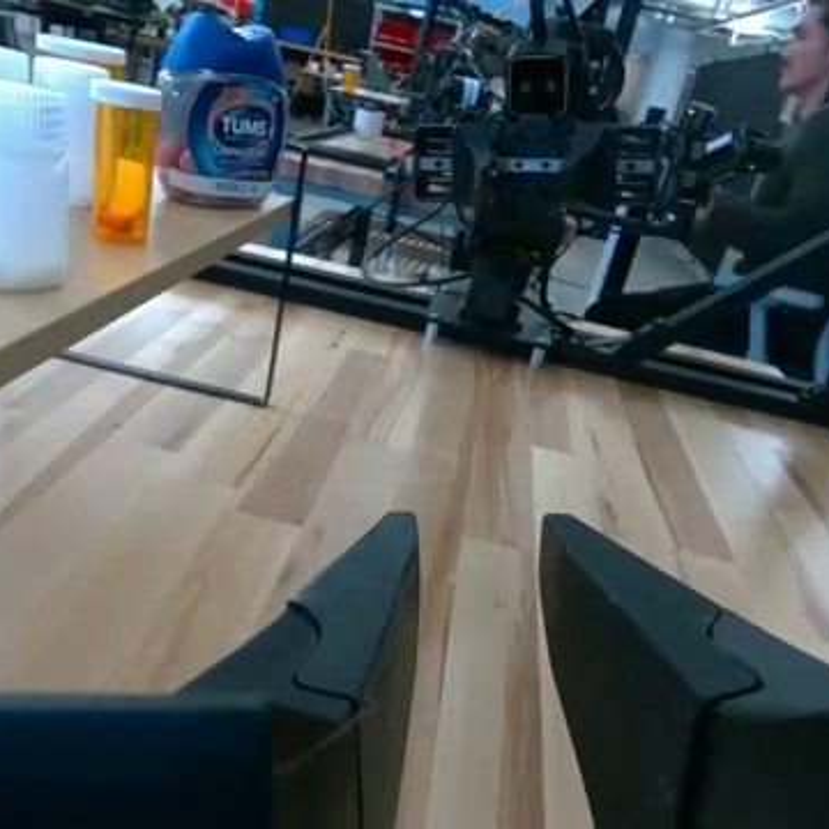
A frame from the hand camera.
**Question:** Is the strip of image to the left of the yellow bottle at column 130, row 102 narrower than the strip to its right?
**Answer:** yes

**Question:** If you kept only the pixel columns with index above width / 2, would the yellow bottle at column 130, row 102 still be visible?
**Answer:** no

